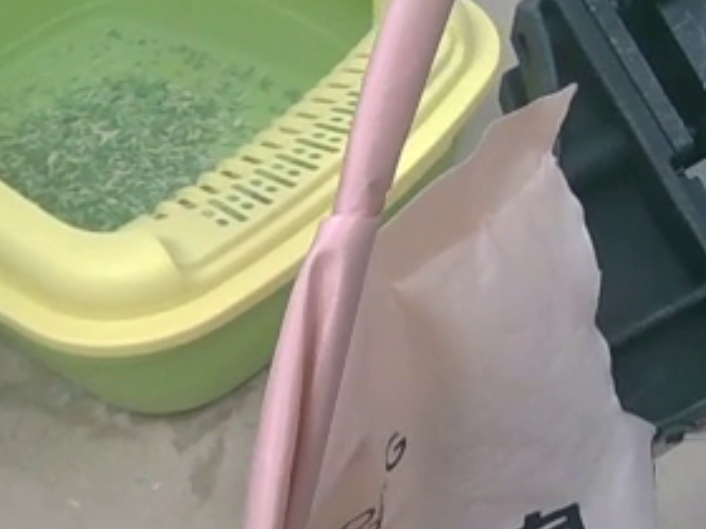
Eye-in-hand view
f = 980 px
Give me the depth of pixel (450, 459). Roughly 15.7cm
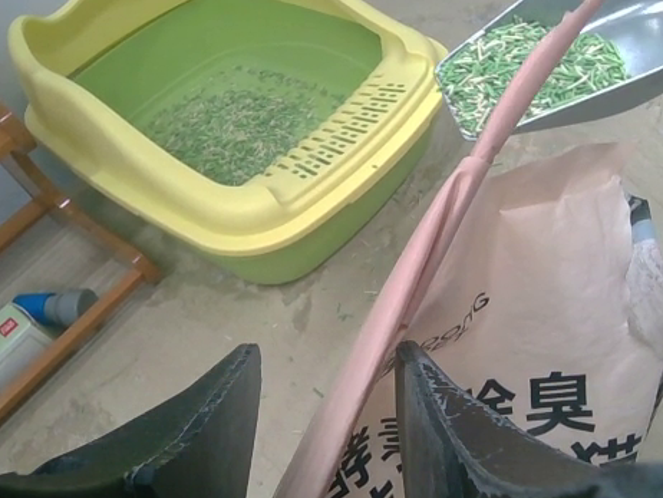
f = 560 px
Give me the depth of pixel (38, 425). Roughly 43.3cm
